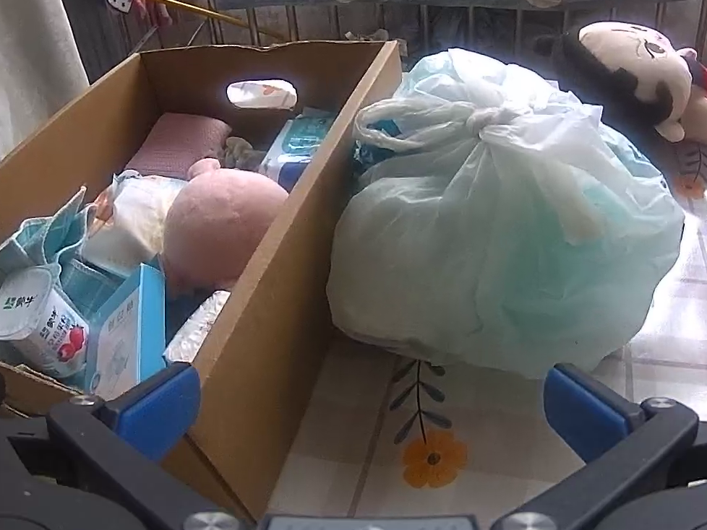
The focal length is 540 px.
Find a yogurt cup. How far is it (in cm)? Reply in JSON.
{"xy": [30, 314], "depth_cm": 30.9}
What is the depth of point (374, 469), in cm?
27.1
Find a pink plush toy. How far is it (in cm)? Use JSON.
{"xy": [215, 223], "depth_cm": 34.7}
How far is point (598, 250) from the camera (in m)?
0.240
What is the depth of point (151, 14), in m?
1.745
